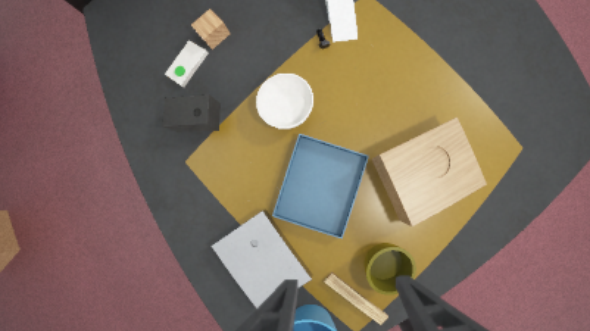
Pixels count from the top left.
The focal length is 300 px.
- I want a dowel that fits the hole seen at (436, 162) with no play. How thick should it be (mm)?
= 43
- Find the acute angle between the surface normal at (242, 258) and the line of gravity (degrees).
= 0
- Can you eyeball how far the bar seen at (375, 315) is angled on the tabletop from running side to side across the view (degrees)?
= 41
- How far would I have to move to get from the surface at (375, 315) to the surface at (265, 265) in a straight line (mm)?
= 185
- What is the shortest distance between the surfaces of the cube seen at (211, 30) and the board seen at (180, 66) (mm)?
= 9
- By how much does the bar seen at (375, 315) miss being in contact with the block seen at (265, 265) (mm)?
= 20
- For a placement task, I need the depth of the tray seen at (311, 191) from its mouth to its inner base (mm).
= 19
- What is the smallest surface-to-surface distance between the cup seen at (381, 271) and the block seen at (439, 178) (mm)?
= 32
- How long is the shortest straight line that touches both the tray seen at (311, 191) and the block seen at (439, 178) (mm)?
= 7
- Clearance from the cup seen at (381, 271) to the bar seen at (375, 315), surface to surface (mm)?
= 29
